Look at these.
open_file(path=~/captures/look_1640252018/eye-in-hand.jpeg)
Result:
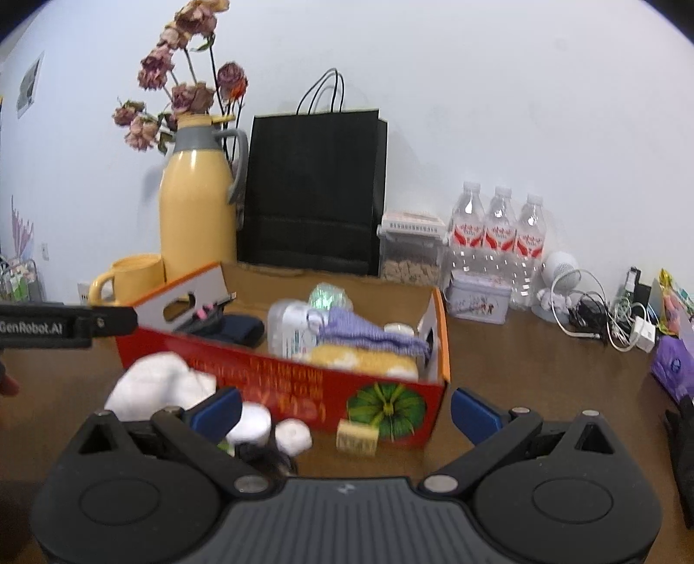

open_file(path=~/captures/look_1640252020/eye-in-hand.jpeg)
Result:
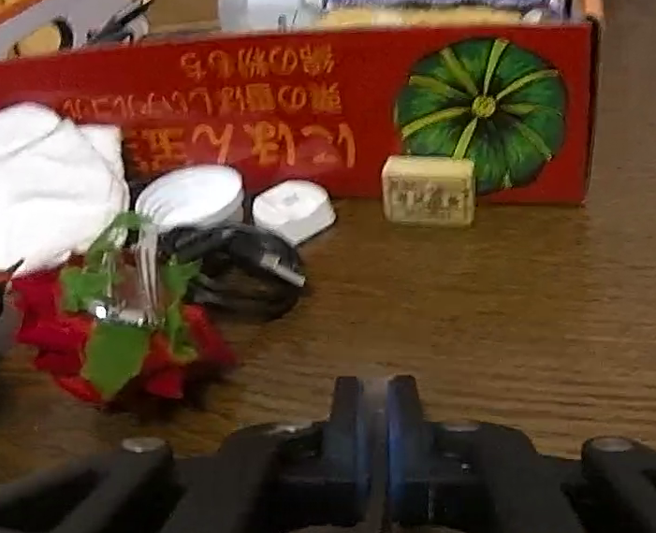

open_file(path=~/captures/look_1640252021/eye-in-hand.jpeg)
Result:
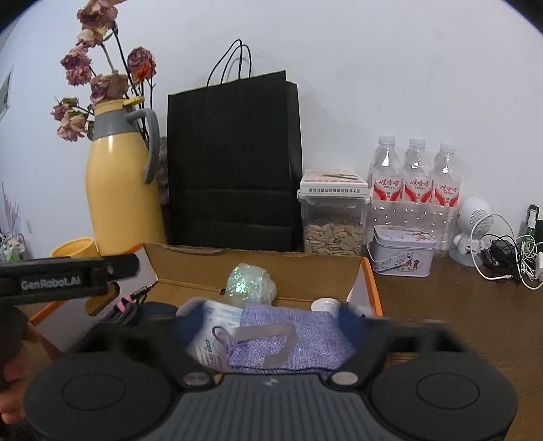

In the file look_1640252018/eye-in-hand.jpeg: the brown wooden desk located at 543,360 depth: 39.0 centimeters
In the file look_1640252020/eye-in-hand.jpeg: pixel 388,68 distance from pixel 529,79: 4.7 centimeters
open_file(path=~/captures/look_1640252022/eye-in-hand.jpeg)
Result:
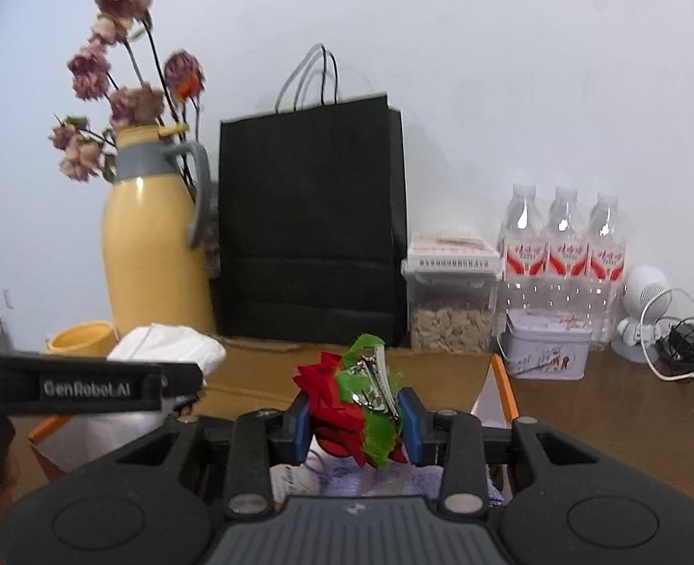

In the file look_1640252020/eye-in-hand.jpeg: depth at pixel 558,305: 20.3 centimeters
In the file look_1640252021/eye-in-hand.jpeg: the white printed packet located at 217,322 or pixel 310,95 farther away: Pixel 310,95
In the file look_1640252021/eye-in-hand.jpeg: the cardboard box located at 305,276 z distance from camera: 31.5 centimeters
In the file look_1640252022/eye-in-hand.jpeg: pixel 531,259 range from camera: 43.8 centimeters
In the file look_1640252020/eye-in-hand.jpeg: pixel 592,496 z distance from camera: 8.2 centimeters
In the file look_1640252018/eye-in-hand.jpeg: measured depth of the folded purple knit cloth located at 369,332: 27.3 centimeters
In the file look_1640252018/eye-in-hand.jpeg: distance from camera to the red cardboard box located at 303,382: 23.6 centimeters
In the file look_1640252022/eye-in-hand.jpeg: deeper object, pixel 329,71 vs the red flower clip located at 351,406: Pixel 329,71
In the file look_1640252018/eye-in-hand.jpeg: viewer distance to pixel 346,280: 43.6 centimeters
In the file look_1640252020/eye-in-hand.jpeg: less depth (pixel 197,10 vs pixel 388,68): Pixel 388,68
